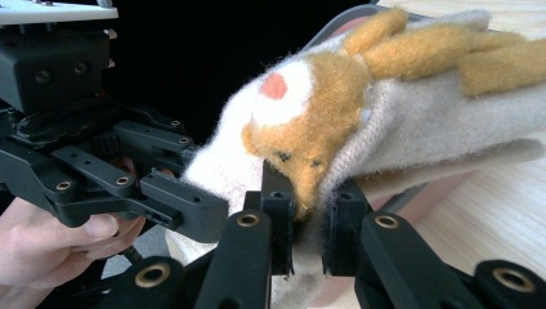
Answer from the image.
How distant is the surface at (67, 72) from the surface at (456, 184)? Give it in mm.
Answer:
About 293 mm
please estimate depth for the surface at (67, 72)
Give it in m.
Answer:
About 0.15 m
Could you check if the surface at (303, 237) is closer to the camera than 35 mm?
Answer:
Nope
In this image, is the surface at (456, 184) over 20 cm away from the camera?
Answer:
Yep
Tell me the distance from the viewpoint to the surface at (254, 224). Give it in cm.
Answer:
About 7 cm
